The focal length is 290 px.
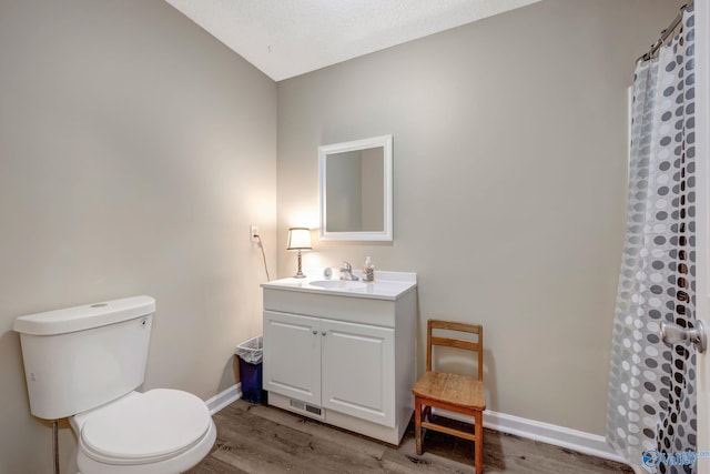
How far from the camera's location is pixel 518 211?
1.72 m

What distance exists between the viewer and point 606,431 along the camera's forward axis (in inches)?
57.1

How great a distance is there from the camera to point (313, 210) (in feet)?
7.75

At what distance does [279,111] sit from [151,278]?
5.33 ft

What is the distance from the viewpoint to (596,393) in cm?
156

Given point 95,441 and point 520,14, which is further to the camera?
point 520,14

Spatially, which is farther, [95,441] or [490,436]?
[490,436]

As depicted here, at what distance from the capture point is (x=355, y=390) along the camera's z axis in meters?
1.69

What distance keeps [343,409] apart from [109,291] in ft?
4.53

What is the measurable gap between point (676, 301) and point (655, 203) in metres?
0.38

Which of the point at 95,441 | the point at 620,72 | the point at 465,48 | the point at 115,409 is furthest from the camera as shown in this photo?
the point at 465,48

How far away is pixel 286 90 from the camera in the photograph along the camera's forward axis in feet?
8.05

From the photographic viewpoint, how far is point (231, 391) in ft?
6.80

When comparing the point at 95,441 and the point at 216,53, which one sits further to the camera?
the point at 216,53

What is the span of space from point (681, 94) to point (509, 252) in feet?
3.09

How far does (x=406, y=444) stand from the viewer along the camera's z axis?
1.66 metres

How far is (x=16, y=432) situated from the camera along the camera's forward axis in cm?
117

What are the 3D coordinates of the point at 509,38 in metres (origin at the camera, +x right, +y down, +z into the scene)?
(0.91, -1.16, 1.72)

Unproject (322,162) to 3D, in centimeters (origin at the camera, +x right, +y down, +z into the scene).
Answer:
(-26, -58, 230)

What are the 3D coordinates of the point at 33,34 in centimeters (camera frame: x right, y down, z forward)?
(-132, -83, 121)

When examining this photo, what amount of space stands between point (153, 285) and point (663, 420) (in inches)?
93.4

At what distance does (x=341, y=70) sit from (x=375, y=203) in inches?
41.5

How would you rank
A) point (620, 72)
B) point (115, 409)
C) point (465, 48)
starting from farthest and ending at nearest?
1. point (465, 48)
2. point (620, 72)
3. point (115, 409)
